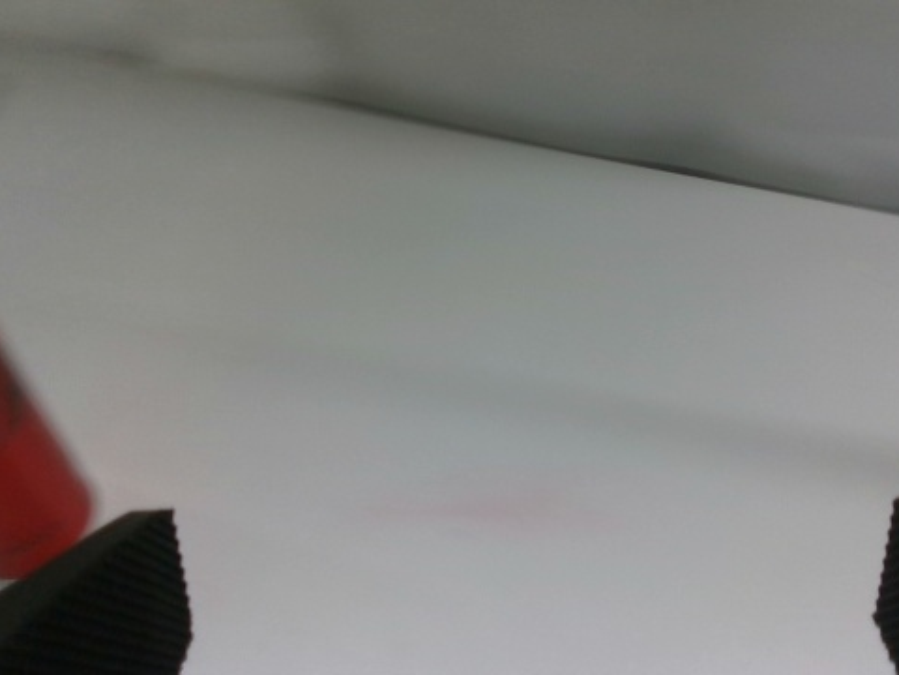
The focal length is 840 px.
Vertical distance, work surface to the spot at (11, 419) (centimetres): 9.4
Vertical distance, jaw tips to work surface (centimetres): 24.6
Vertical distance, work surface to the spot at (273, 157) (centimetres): 0.0
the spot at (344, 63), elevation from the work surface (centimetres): 2.7
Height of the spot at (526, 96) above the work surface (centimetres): 2.4
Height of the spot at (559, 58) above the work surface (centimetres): 5.6
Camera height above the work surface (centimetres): 35.8
